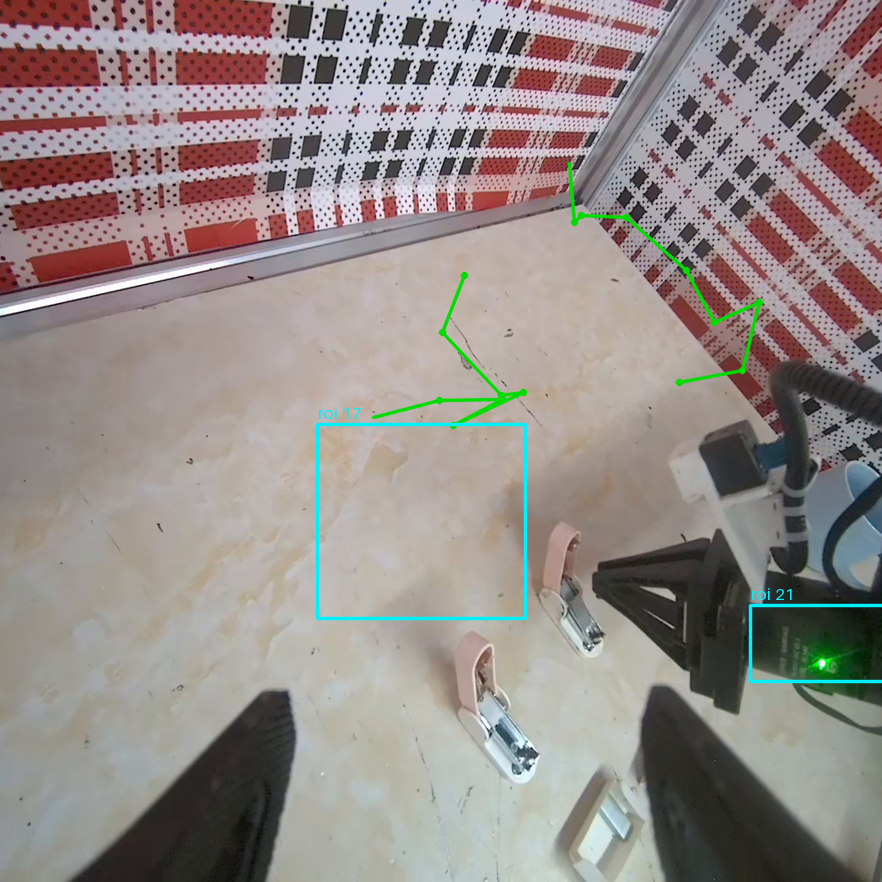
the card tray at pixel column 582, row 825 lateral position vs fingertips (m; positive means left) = -0.084
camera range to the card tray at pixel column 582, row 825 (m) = 0.350
